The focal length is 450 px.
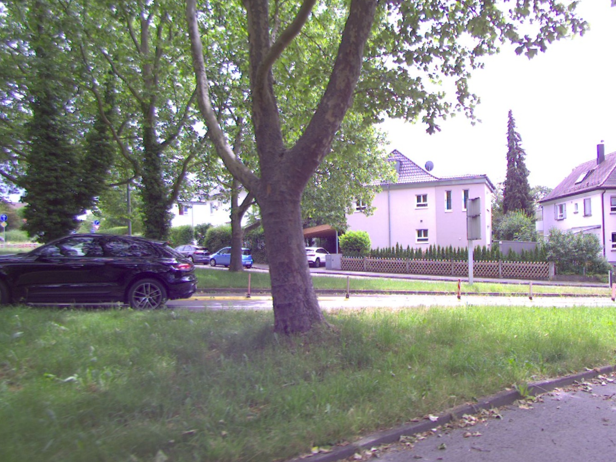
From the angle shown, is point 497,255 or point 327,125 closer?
point 327,125

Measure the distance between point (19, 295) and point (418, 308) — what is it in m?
7.80

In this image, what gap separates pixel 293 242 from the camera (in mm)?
6198

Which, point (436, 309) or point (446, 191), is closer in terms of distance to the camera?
point (436, 309)

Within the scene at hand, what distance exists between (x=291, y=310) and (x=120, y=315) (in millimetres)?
3253

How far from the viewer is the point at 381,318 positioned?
24.0 feet

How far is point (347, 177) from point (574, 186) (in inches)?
899

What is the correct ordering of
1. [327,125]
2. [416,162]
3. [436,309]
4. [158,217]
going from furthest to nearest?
1. [416,162]
2. [158,217]
3. [436,309]
4. [327,125]

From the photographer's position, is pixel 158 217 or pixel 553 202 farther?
pixel 553 202

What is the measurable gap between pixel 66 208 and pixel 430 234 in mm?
25617

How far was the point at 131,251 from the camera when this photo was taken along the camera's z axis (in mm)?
9894

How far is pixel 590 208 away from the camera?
34.4 metres

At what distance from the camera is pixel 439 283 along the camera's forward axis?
18129 millimetres

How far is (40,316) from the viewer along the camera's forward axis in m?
7.03

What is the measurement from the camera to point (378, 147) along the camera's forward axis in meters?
21.9

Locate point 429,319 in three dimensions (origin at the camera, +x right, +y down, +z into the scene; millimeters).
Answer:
(2067, 1455, 7458)

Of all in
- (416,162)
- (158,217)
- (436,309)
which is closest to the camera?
(436,309)

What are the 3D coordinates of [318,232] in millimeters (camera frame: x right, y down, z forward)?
(1109, 141, 43839)

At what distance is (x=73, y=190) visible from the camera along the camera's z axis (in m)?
24.2

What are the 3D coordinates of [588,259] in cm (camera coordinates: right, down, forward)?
(1953, 190, 2933)

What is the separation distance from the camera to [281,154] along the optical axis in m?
6.14

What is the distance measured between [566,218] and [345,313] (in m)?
38.0

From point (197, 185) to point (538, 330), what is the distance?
2506cm
